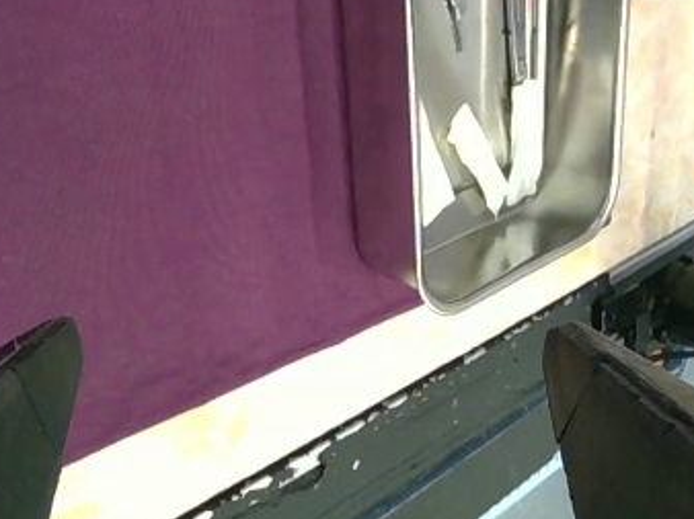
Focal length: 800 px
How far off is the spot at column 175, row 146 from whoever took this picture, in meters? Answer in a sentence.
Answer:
From the lens, the spot at column 175, row 146 is about 0.293 m away.
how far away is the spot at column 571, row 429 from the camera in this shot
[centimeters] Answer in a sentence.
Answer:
The range from the camera to the spot at column 571, row 429 is 13.6 cm.
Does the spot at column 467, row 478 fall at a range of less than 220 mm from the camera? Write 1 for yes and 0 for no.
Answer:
0
